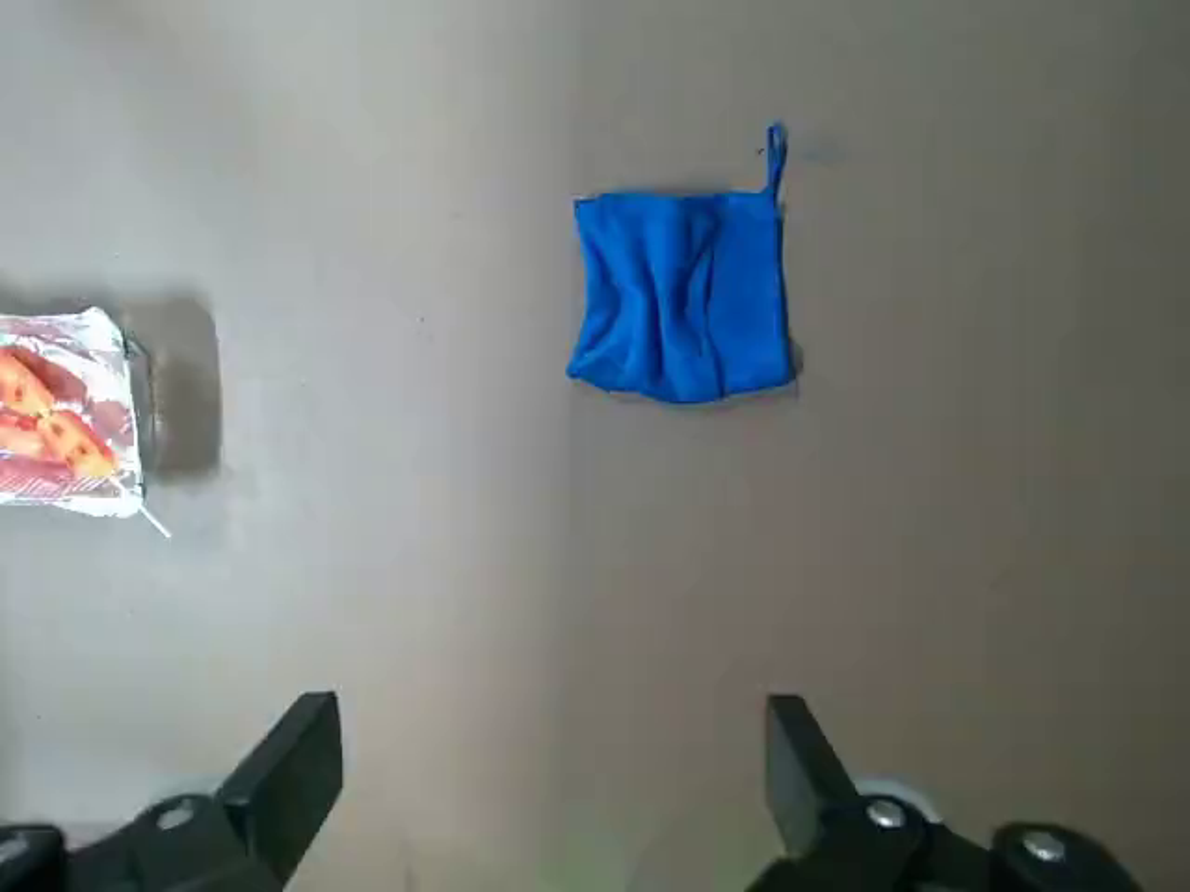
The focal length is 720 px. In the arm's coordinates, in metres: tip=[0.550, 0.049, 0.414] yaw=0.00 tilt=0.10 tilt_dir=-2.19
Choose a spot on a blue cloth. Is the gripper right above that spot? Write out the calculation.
Blue cloth: at (683, 326)
Going straight down, the gripper lands at: (617, 417)
Error right in the picture ~ 0.049 m
Error up in the picture ~ 0.069 m
Picture right, in the arm's axes = (cos(yaw), sin(yaw)) = (cos(0.00), sin(0.00)) = (1.000, 0.000)
Picture up, in the arm's axes = (-sin(yaw), cos(yaw)) = (0.000, 1.000)
Move = error right * picture right + error up * picture up = 0.049 * (1.000, 0.000) + 0.069 * (0.000, 1.000) = (0.049, 0.069) m
Goal = tip + move = (0.550, 0.049) + (0.049, 0.069) = (0.599, 0.118) m
Distance to move = sqrt(0.049**2 + 0.069**2) = 0.085 m
Lined up (within 0.02 m)? 0.085 >= 0.02, so no
